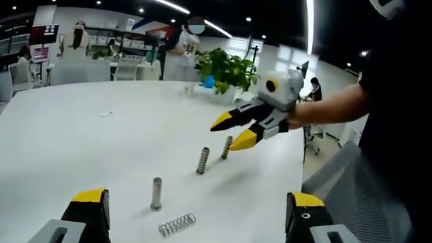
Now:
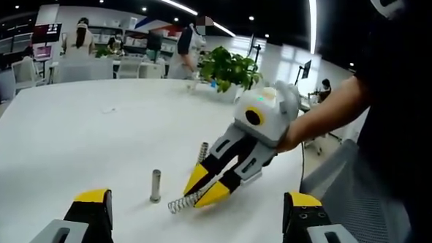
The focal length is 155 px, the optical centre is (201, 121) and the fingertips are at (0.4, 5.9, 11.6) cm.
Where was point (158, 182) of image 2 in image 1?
[159, 190]
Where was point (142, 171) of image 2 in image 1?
[141, 178]
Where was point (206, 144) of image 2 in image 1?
[207, 149]
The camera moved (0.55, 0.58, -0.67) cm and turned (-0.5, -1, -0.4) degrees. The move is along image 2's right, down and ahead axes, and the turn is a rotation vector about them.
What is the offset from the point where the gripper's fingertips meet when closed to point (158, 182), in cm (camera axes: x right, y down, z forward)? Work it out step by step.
Match in image 1: (159, 190)
Lens distortion: small
Corrected for the turn = (159, 190) rotated by (0.5, 1, 0.4) degrees = (162, 188)
Shift in y = 188 − 182 = 6 px, too small to triangulate
Depth ≈ 18.9 cm
Right of the camera ≈ -5.6 cm
Down from the camera ≈ 8.1 cm
Offset = (right, down, depth) − fingertips = (-5.6, 8.1, 18.9) − (0.4, 5.9, 11.6) = (-6.0, 2.2, 7.3) cm
Is that point where the fingertips would close? no
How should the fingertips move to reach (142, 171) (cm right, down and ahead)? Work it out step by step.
Match in image 1: (141, 178)
Lens distortion: too large to triangulate
Depth ≈ 25.4 cm
Right of the camera ≈ -10.7 cm
Down from the camera ≈ 9.0 cm
Offset = (right, down, depth) − fingertips = (-10.7, 9.0, 25.4) − (0.4, 5.9, 11.6) = (-11.1, 3.1, 13.8) cm
Is that point where the fingertips would close? no
